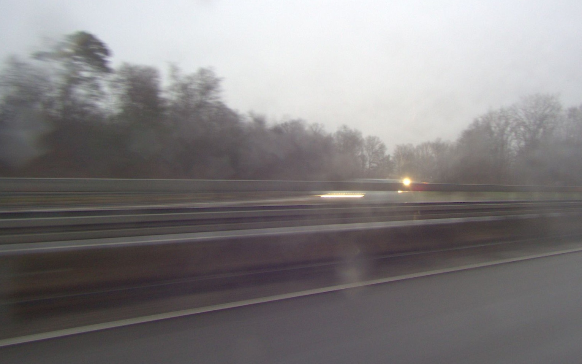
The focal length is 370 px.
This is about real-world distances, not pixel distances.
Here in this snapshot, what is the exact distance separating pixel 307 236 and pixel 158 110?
32.7 metres

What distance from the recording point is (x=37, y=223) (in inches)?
202

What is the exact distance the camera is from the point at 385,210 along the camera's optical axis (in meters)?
8.15

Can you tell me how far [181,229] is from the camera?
5.99 metres

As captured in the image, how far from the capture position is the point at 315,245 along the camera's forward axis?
705cm

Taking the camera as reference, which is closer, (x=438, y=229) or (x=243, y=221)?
(x=243, y=221)

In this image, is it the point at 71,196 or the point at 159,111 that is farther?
the point at 159,111

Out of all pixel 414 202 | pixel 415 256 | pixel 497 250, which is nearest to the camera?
pixel 415 256

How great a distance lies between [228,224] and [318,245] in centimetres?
176

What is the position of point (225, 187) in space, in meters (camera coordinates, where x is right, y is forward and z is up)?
(-1.12, 6.47, -0.09)

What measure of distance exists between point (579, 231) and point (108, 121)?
114 feet

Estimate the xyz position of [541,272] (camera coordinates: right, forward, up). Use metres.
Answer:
(4.20, 6.08, -1.46)

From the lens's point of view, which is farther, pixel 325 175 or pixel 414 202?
pixel 414 202

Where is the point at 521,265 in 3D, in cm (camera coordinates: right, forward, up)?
(417, 658, -145)

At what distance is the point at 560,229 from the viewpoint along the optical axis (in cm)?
1027

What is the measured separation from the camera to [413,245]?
7490mm

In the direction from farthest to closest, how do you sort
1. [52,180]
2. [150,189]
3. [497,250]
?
[497,250]
[150,189]
[52,180]

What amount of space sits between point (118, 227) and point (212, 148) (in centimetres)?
3776

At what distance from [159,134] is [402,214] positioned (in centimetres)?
3138

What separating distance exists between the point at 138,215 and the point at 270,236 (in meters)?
3.01

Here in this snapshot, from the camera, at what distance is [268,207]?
7448 mm

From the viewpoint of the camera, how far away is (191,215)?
6064mm

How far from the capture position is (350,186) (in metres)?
7.83
